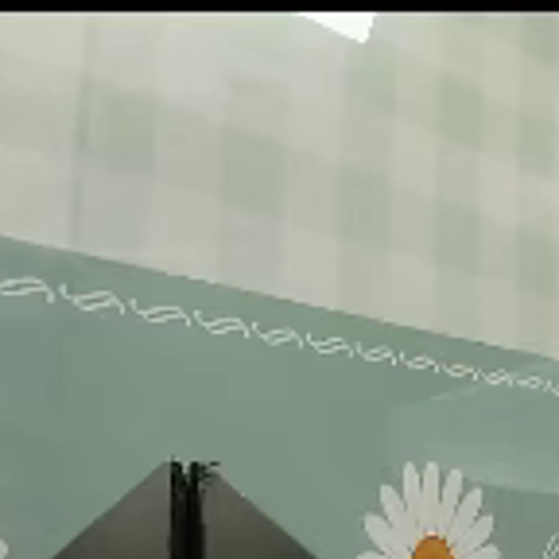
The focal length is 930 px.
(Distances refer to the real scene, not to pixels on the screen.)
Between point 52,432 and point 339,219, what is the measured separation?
0.198m

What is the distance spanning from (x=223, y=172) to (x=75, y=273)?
0.315 ft

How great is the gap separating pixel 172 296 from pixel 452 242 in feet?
0.666

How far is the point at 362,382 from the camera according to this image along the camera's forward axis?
48.5 cm

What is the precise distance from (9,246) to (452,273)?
0.904ft

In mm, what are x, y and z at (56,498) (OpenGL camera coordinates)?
(-88, -87, -359)

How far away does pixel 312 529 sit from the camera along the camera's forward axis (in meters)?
0.448

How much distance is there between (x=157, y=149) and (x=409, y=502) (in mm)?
230

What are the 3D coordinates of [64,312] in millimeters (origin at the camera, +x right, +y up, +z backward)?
(-87, -13, -374)

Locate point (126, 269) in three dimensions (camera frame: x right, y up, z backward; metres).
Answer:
(-0.065, 0.004, -0.397)

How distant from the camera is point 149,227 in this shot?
0.408m

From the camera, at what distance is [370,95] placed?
1.702ft

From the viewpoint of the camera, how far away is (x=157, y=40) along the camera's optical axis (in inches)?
16.77

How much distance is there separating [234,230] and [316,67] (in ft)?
0.354

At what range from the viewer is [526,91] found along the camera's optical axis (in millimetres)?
620

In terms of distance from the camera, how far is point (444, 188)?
21.70 inches

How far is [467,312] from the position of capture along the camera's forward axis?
55.1cm

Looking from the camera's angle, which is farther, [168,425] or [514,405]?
[514,405]

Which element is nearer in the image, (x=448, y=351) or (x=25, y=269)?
(x=25, y=269)

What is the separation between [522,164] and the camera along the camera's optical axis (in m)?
0.607
